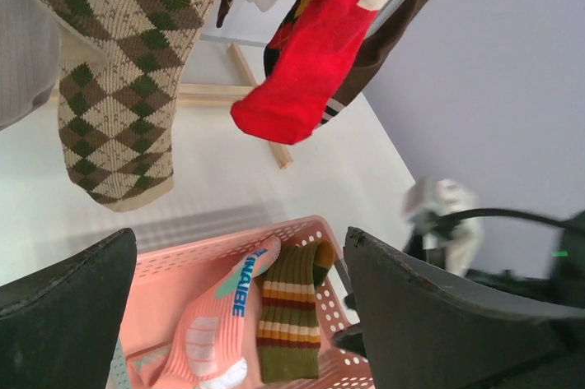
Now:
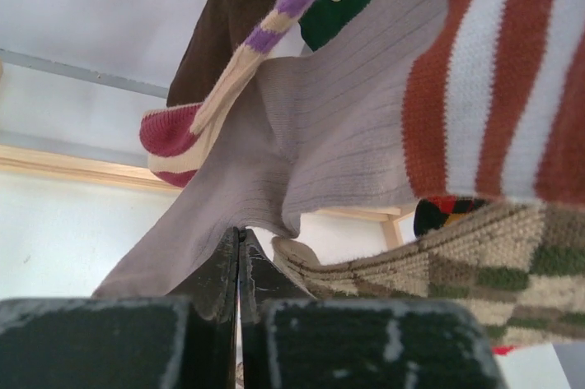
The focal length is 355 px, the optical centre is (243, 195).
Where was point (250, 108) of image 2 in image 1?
out of view
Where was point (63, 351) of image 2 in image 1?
on the gripper
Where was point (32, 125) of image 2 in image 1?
out of view
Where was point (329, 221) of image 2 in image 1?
[200, 112]
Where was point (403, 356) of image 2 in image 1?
on the gripper
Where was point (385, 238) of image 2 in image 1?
hidden
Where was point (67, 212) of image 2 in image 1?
out of view
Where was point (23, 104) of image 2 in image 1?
out of view
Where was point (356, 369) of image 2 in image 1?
on the gripper
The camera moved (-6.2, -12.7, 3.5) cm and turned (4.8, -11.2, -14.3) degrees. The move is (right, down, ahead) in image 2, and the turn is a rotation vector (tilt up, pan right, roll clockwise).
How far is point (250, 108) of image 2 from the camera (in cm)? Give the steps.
In image 1: out of view, so can't triangulate
Depth ~ 14.7 cm
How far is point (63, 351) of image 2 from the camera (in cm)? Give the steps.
In image 1: it moves with the camera, so can't triangulate
Depth ~ 3.1 cm
